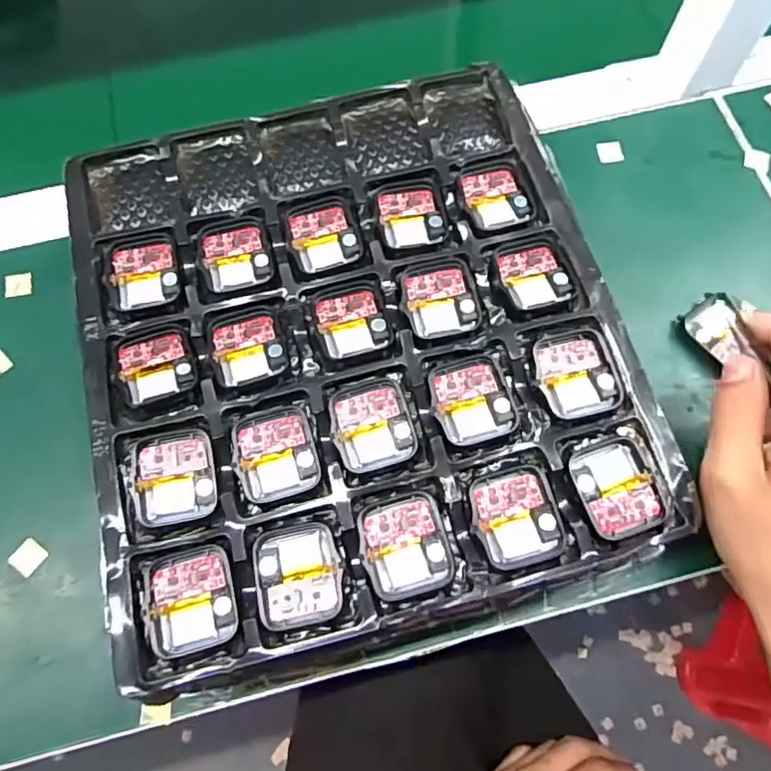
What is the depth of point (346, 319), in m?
0.30
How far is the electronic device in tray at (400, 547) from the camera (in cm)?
26.3
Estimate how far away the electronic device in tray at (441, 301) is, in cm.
30.9
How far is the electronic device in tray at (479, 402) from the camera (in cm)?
28.8
